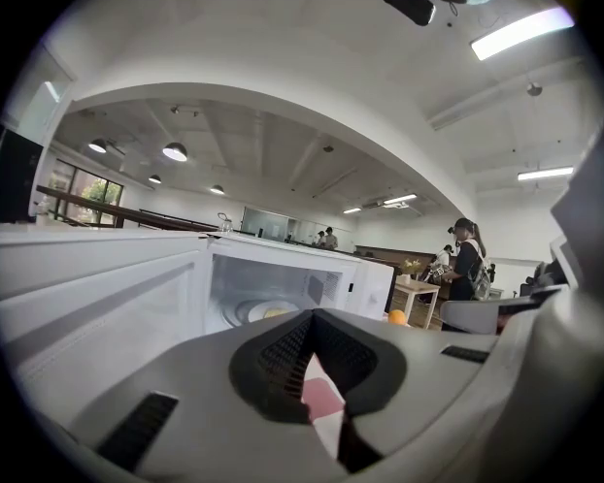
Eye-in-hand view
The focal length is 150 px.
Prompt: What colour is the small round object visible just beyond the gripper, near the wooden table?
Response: Orange

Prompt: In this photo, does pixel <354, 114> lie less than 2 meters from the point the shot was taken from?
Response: yes

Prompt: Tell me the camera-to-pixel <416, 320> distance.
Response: roughly 2.09 meters

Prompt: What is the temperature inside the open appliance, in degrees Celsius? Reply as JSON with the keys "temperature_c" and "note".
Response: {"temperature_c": null, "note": "The temperature can't be told from the photo."}

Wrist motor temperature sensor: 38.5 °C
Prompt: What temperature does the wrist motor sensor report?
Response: 38.5 °C

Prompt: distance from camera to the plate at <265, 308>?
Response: roughly 0.38 meters

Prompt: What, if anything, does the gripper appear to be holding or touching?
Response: A pink and white object shows in the gap between the gripper's dark jaws, but it isn't clear whether they are gripping it.

